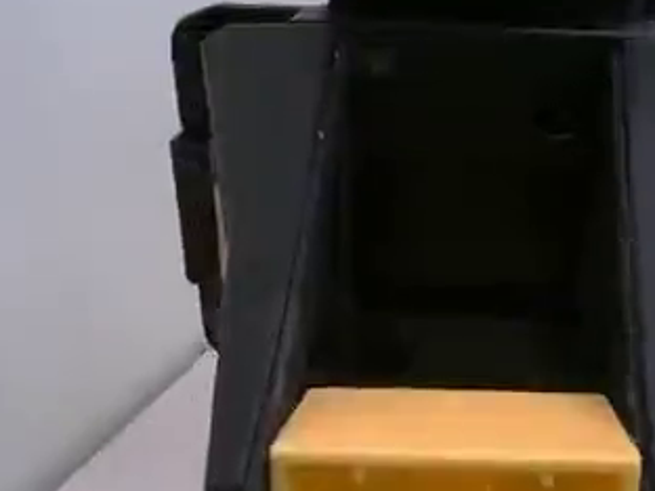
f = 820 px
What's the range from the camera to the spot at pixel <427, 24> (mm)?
It's roughly 130 millimetres from the lens.
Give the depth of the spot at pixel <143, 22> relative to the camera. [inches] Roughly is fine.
25 inches from the camera.
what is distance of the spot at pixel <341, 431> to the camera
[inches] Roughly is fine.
Around 3 inches.
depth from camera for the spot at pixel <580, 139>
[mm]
Approximately 126 millimetres.
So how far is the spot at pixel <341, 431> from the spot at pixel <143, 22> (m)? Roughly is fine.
I get 0.61 metres.
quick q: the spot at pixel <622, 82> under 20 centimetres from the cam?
yes
